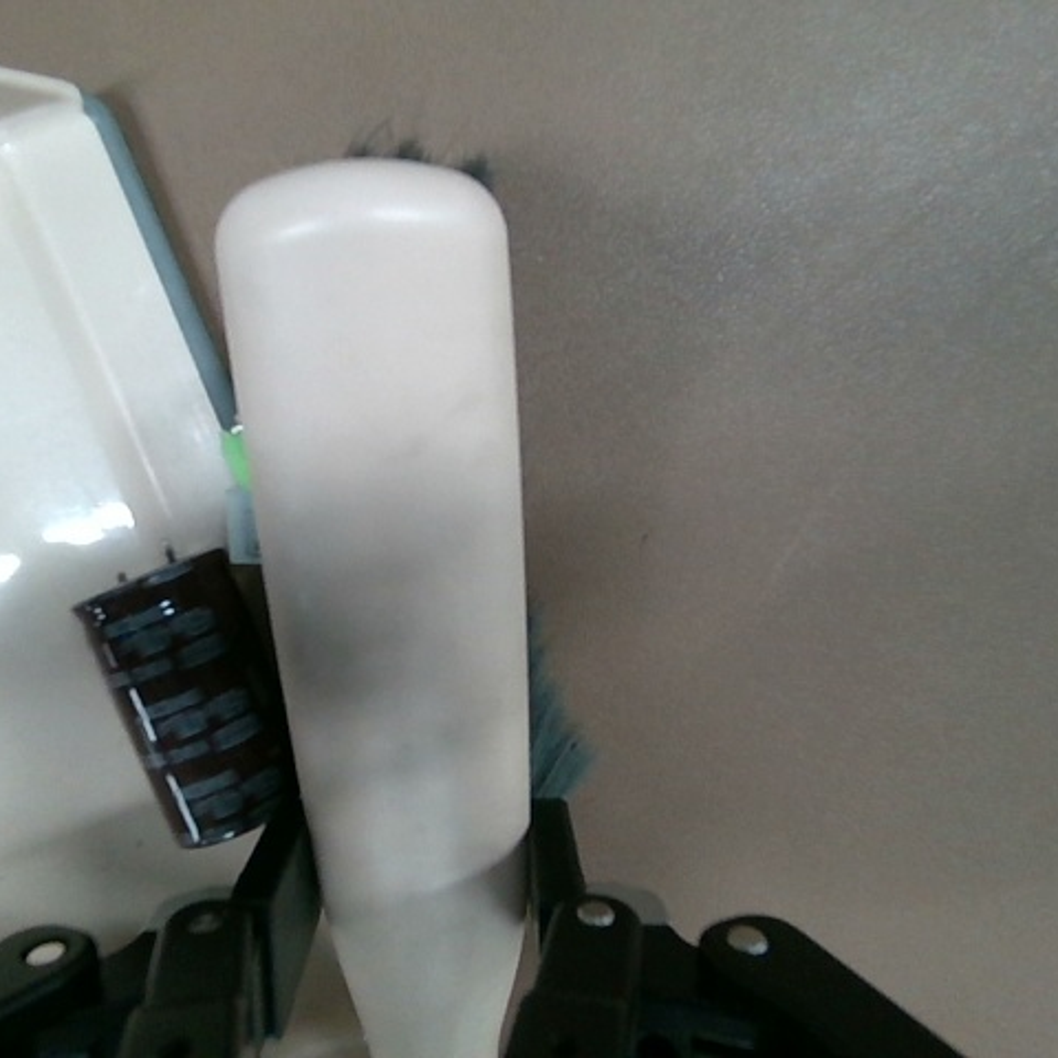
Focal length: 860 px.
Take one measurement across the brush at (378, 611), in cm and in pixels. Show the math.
Physical span ~ 3.9 cm
Opposite edges: (272, 620), (524, 599)
Span in pixels = sqrt((524 - 272)**2 + (620 - 599)**2) = 253 px
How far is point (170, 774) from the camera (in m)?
0.161
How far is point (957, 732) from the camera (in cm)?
17.8
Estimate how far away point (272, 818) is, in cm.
14.9
